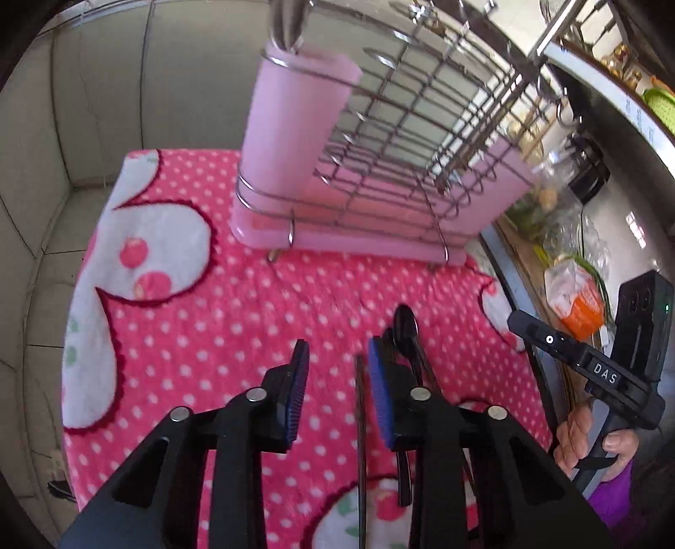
1. What's the camera's distance to point (330,373)?
around 194 mm
2. Find a pink dotted cloth. Give the pixel, then the depth in millimetres.
(236,320), 186 mm
3. Locate a pink holder cup with one point.
(295,118)
4. Give a pixel on a spoon, and its distance along the optical axis in millimetres.
(406,333), 226 mm
5. How far away does point (308,72) sit from the point where this was shot?
around 104 mm
